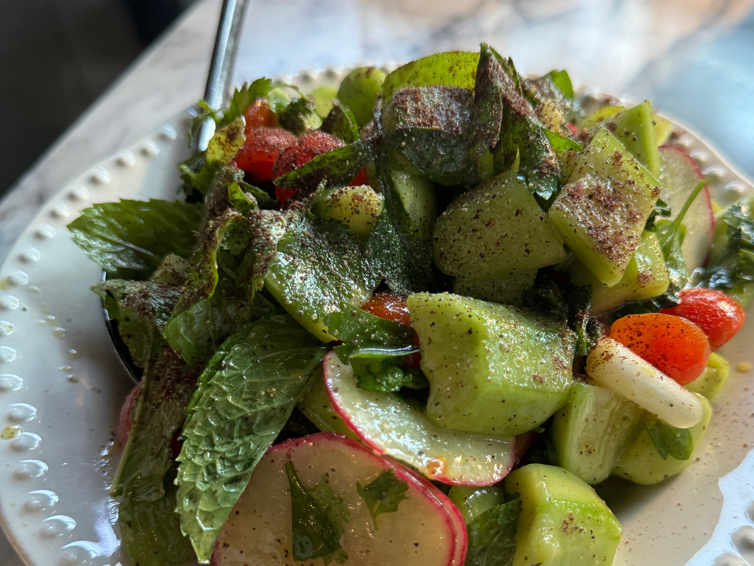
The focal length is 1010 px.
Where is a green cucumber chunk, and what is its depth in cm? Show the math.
Pixel: (490, 363)
Edge pixels: (411, 323), (564, 399)
Span in pixels = √((564 − 411)² + (399 − 323)²) = 171 px
True span ≈ 3.2 cm
Depth = focal length × true span / span in pixels = 1010 × 3.2 / 171 = 18.9 cm
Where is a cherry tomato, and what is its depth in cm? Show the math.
Pixel: (665, 343)
Edge pixels: (615, 321), (707, 362)
Span in pixels = √((707 − 615)² + (362 − 321)²) = 101 px
True span ≈ 2.1 cm
Depth = focal length × true span / span in pixels = 1010 × 2.1 / 101 = 21.0 cm
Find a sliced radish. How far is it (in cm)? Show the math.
Pixel: (366, 564)
Edge pixels: (212, 554), (464, 554)
Span in pixels = 464 − 212 = 252 px
True span ≈ 4.6 cm
Depth = focal length × true span / span in pixels = 1010 × 4.6 / 252 = 18.4 cm
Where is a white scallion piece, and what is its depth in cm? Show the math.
Pixel: (642, 384)
Edge pixels: (591, 351), (699, 420)
Span in pixels = √((699 − 591)² + (420 − 351)²) = 128 px
True span ≈ 2.5 cm
Depth = focal length × true span / span in pixels = 1010 × 2.5 / 128 = 19.7 cm
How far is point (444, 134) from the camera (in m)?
0.211
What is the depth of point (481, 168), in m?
0.215
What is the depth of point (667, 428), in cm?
20.6
